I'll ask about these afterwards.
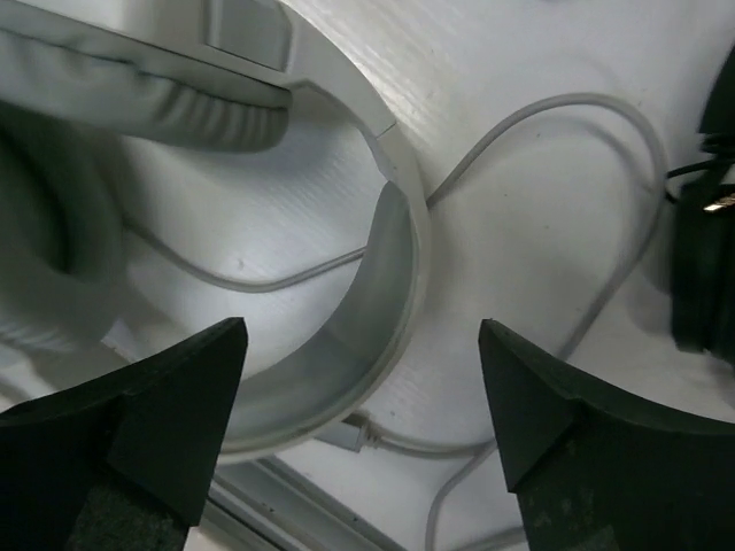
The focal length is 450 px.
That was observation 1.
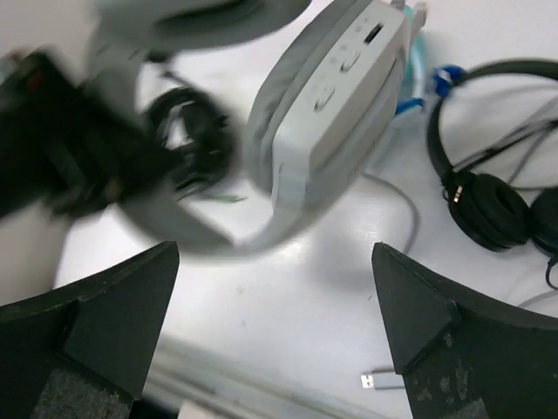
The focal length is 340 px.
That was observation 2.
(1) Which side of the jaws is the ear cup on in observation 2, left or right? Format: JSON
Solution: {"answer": "right"}
